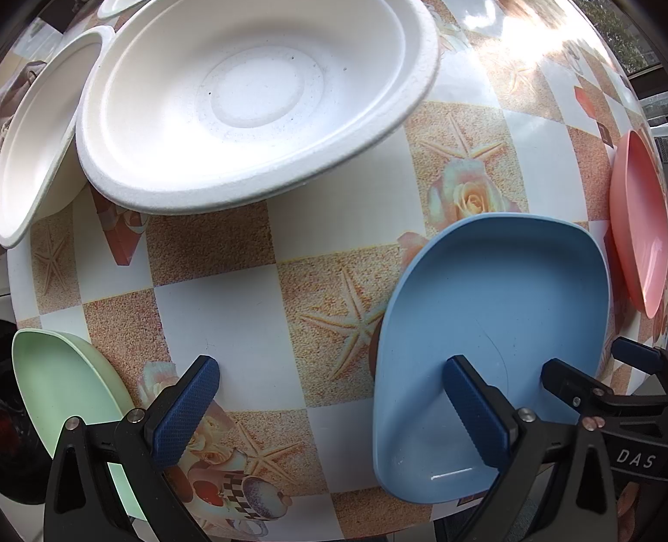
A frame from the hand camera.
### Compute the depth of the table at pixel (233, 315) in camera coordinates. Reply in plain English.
Along the camera's viewing axis, the table at pixel (233, 315) is 10.9 centimetres out.

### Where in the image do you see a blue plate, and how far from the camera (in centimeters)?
(501, 315), 10.9 centimetres

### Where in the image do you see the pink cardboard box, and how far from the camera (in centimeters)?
I'd need a view that shows the pink cardboard box, and this one doesn't.

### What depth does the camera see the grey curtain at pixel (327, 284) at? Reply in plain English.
I don't see the grey curtain anywhere in the frame.

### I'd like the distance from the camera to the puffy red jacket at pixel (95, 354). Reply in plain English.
I don't see the puffy red jacket anywhere in the frame.

